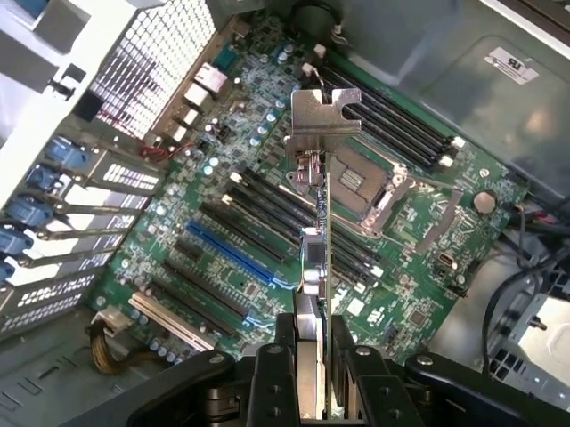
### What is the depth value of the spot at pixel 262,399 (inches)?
3.1

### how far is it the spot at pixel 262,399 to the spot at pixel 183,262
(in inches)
10.1

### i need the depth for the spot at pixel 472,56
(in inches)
8.9

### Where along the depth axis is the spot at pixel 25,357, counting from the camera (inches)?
9.3

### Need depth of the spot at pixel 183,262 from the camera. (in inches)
12.6

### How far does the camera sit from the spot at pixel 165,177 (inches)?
12.6

